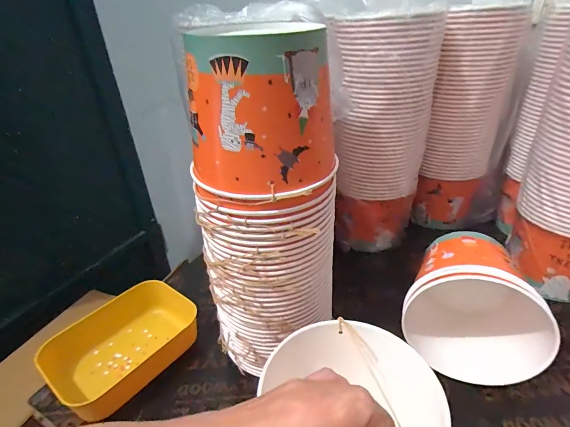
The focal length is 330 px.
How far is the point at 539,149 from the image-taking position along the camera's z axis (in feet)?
1.64

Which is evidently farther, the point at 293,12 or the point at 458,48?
the point at 458,48

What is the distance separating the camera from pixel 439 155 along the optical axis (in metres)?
0.65

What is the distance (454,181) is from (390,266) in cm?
22.2

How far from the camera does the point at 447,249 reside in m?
0.47

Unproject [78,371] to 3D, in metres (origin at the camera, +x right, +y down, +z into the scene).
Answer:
(-0.302, 0.231, 0.483)

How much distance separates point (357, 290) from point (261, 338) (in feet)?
1.10

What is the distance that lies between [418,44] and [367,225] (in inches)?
13.15

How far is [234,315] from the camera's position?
1.372 ft

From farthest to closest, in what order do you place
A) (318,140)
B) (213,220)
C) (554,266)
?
(554,266)
(213,220)
(318,140)

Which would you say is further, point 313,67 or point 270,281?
point 270,281

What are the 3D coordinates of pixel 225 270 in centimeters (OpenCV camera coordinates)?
(-6.6, 6.4, 37.0)

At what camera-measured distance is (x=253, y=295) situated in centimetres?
38.0

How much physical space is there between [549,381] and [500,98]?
468mm

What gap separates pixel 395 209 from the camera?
2.152 feet

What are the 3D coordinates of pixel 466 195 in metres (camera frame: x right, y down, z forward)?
(0.392, -0.039, 0.711)

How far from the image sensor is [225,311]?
42.9 cm

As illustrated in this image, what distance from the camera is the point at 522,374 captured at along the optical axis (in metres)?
0.41

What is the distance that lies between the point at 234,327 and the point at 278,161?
0.797ft

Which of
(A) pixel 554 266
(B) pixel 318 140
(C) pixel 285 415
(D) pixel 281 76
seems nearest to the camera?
(C) pixel 285 415

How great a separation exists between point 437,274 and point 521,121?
0.42 metres

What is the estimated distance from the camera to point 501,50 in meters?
0.56

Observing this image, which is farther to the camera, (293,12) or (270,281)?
(293,12)
